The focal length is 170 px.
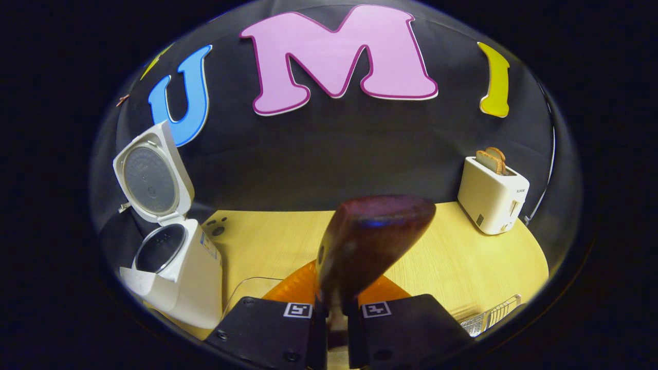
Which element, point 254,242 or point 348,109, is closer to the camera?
point 348,109

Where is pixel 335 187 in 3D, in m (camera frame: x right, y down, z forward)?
(0.015, -0.008, 0.436)

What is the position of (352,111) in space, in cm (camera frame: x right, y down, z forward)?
(4.4, -17.4, 29.0)

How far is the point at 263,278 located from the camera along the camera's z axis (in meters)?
0.30

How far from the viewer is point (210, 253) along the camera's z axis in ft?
0.84

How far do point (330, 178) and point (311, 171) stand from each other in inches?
2.01

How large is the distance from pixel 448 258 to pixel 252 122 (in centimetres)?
54.2

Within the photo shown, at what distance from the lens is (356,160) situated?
1.232 feet

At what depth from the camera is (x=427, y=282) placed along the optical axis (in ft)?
0.74

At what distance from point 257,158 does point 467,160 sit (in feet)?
1.86

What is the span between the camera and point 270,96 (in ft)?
0.85

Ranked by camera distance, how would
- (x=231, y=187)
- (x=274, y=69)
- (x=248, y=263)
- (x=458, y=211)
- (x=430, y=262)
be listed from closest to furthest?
(x=274, y=69), (x=430, y=262), (x=248, y=263), (x=458, y=211), (x=231, y=187)

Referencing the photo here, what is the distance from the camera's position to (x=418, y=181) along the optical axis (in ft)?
1.33

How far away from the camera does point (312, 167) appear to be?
394 mm

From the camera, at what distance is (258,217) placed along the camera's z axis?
530 millimetres

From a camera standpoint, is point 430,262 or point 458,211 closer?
point 430,262

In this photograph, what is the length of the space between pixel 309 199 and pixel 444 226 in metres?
0.39

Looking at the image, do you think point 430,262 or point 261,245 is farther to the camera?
point 261,245

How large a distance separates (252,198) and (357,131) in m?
0.39

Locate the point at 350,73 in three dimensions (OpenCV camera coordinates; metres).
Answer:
(0.037, -0.240, 0.227)

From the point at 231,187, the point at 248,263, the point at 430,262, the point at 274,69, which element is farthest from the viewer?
the point at 231,187

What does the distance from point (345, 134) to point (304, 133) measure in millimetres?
87

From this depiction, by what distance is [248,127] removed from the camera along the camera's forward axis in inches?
12.26
